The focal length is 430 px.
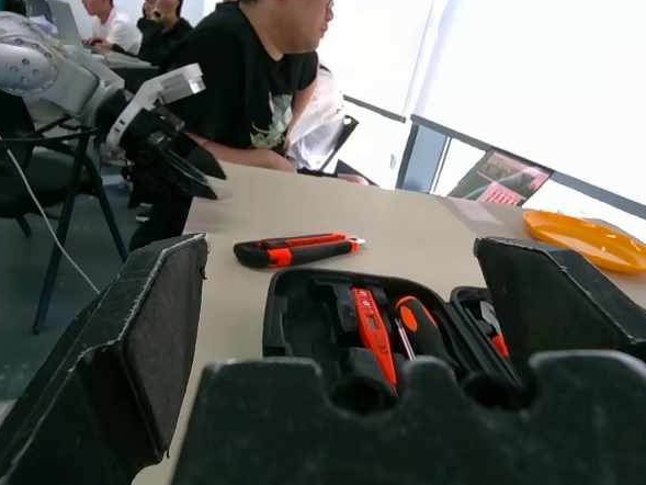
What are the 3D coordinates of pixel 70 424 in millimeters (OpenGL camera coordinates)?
(-32, -23, -54)

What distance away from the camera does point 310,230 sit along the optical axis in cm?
51.0

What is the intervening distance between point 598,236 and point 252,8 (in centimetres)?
78.3

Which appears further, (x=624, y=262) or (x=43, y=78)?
(x=624, y=262)

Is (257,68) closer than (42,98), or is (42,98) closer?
(42,98)

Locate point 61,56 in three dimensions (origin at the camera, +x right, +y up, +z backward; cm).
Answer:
(-25.3, 18.1, -41.4)

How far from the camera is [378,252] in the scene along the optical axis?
50.2cm

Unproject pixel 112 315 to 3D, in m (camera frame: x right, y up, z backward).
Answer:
(-0.030, -0.010, -0.061)

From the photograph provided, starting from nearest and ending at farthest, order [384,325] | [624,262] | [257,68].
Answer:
[384,325] → [624,262] → [257,68]

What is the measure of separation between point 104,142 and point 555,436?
1.624 feet

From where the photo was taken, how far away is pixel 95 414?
2.25 inches

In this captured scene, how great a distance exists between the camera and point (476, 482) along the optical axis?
39mm

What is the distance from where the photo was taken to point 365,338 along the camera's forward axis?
30.5 cm

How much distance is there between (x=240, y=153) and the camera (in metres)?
0.90

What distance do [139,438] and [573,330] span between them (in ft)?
0.23

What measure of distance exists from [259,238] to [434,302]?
193 millimetres

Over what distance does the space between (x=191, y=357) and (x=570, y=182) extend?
1.24 m

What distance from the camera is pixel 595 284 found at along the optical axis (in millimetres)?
68

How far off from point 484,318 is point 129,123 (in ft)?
1.23

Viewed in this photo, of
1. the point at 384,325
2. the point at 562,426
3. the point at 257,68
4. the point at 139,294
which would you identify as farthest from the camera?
the point at 257,68

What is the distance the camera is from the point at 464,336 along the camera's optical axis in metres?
0.32

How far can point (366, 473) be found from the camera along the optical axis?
3.9 centimetres

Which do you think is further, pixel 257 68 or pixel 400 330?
pixel 257 68
